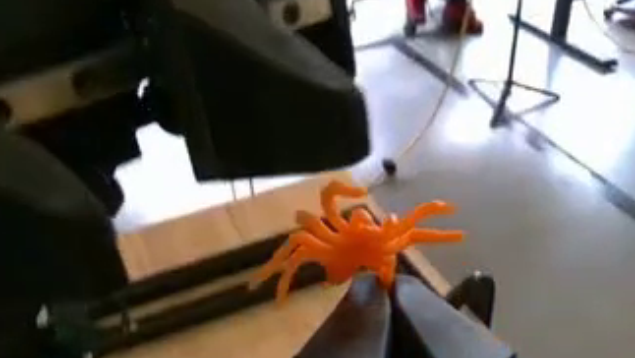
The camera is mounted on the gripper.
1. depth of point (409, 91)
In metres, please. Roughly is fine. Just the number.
2.85
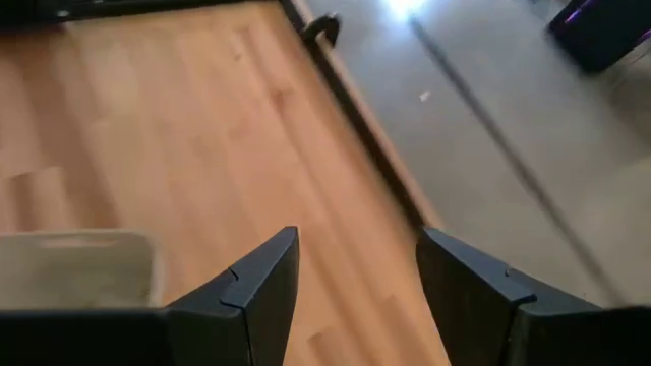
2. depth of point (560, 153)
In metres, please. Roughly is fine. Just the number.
1.90
